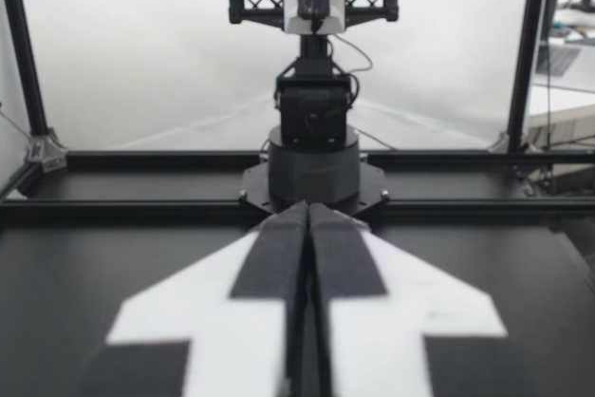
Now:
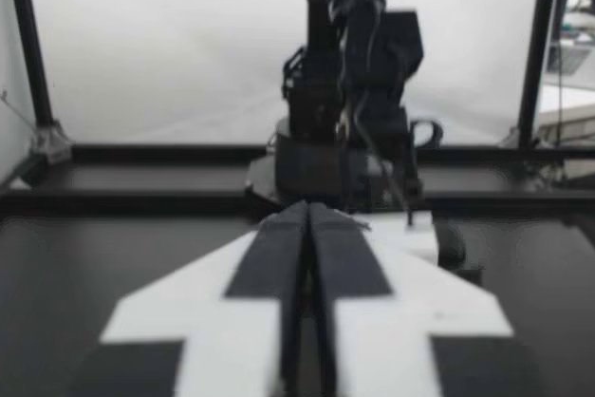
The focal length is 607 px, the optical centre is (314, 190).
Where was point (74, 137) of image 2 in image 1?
[69, 145]
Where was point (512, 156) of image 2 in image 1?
[502, 161]
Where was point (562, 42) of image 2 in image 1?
[552, 41]
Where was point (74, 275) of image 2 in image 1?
[72, 288]
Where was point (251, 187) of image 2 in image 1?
[245, 196]
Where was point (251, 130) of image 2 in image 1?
[245, 135]
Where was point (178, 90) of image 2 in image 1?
[172, 97]
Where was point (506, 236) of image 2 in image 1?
[495, 244]
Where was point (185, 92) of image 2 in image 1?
[179, 99]
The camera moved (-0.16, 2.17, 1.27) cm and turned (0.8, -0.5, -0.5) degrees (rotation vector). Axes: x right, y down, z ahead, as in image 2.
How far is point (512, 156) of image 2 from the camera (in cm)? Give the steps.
Match in image 1: (502, 161)
Lens distortion: small
Without the rotation = (502, 161) rotated by (-0.8, 0.5, 0.5) degrees = (508, 171)
Disparity in y = 171 − 156 = 15 px
Pixels from centre = 171 − 190 = -19 px
Depth = (focal length × move down − pixels from centre × move ahead) / disparity = (607 × 2.17 − (-19) × 1.27) / 15 = (1317.19 − (-24.13)) / 15 = 1341.32 / 15 = 89.4 cm
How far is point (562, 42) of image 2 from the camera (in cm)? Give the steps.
Match in image 1: (552, 41)
Lens distortion: small
Without the rotation = (552, 41) rotated by (-0.8, 0.5, 0.5) degrees = (559, 52)
Disparity in y = 52 − 42 = 10 px
Pixels from centre = 52 − 190 = -138 px
Depth = (focal length × move down − pixels from centre × move ahead) / disparity = (607 × 2.17 − (-138) × 1.27) / 10 = (1317.19 − (-175.26)) / 10 = 1492.45 / 10 = 149.2 cm
